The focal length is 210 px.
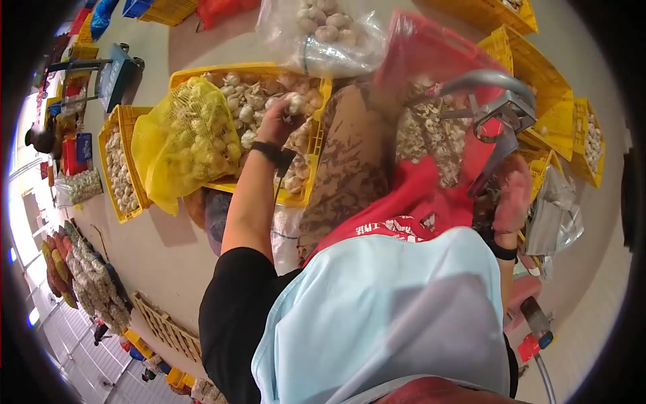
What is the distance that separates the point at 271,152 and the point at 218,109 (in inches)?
8.45

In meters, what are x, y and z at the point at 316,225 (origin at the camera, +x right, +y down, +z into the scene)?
(-0.015, 0.048, 0.403)

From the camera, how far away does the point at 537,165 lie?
448mm

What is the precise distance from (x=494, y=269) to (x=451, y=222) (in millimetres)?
298

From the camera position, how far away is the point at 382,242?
22.5 centimetres

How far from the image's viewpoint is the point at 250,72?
0.474m

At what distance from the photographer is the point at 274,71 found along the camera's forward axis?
0.478 metres

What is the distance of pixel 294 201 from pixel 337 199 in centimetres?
22.9

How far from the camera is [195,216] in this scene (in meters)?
0.683

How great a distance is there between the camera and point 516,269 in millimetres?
454

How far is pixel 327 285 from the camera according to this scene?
0.162m

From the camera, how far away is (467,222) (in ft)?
1.419

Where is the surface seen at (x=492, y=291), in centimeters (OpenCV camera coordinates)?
(19.1, 10.4, 16.0)

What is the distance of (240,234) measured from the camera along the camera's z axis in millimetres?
295

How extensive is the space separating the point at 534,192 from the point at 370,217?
0.663 metres

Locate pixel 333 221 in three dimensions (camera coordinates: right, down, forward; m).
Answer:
(0.016, 0.039, 0.387)

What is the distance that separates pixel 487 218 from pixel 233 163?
721mm
